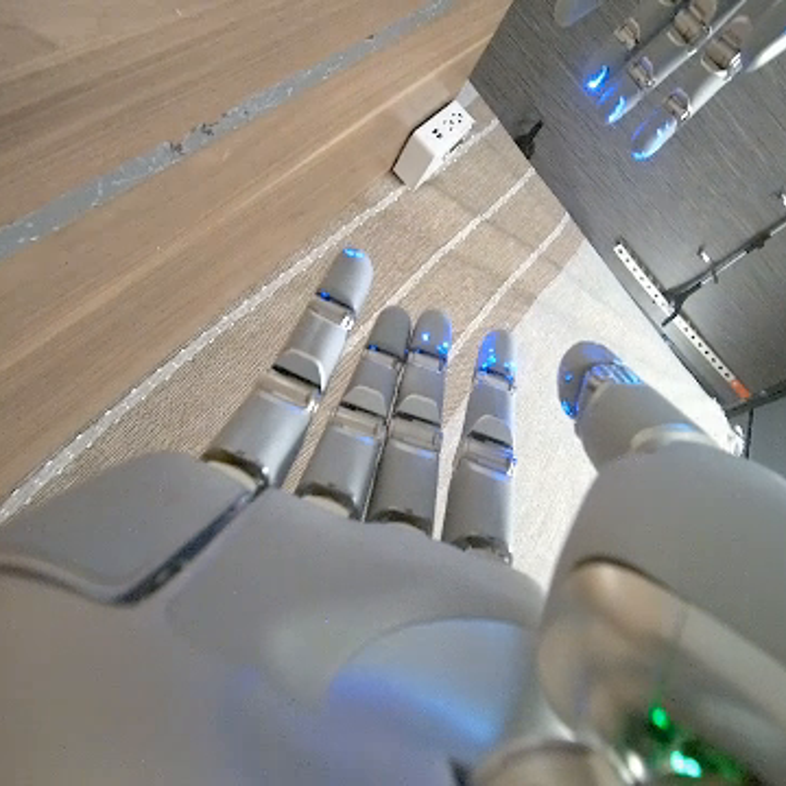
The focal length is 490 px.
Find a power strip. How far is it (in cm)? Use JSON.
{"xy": [439, 138], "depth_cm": 73.2}
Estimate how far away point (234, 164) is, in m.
0.346
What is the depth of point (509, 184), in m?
0.924
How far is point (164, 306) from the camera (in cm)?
41.5
